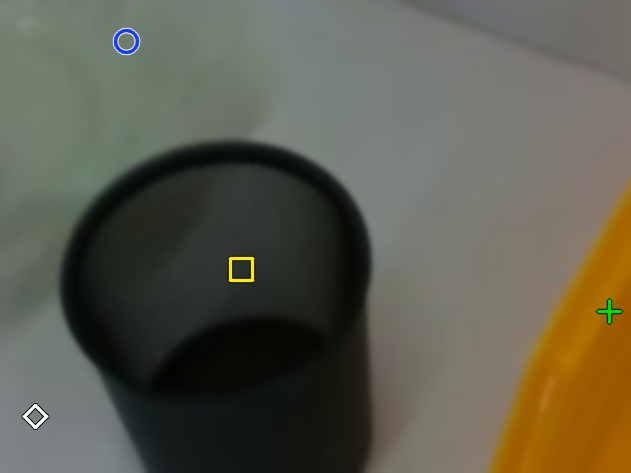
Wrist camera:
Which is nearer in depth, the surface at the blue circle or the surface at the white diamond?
The surface at the white diamond.
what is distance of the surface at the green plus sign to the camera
27.1 cm.
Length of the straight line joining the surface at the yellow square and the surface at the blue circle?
15.9 cm.
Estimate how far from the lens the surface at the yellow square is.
35.6 cm.
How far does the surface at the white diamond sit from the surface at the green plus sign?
20.6 cm.
